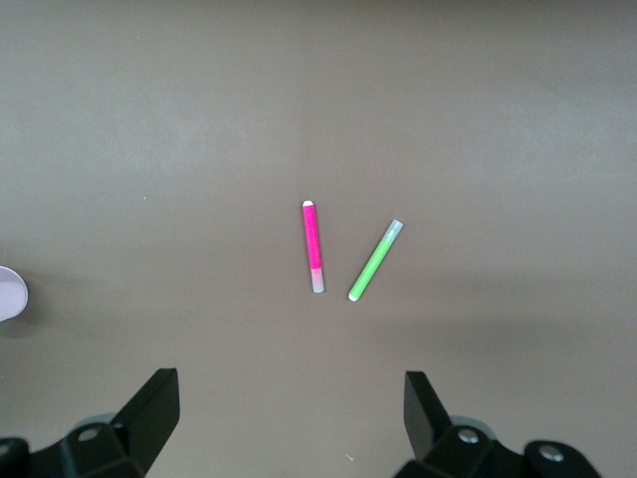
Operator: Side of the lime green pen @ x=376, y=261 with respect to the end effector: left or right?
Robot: right
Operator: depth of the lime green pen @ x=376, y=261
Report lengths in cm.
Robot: 55.5
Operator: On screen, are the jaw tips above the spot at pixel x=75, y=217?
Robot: no
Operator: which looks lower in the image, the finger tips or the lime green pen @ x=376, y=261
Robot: the finger tips
